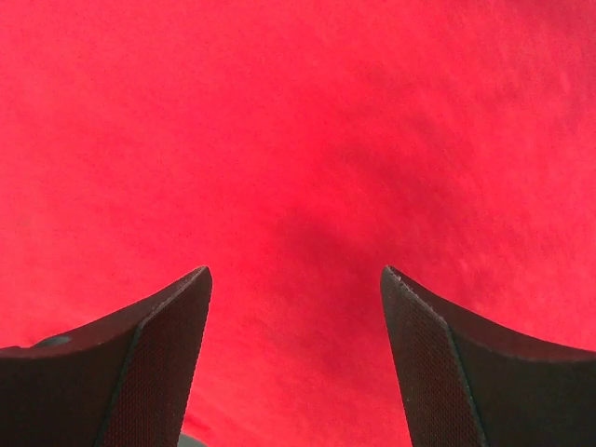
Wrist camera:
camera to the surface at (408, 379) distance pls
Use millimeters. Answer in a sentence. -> The camera sees the surface at (408, 379) at a depth of 116 mm.
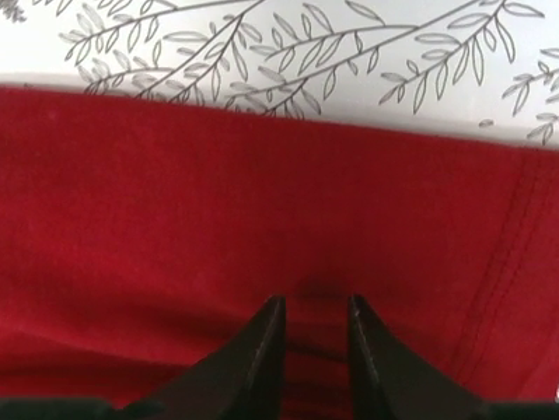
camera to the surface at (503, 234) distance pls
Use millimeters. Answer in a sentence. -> The camera sees the surface at (503, 234) at a depth of 138 mm.
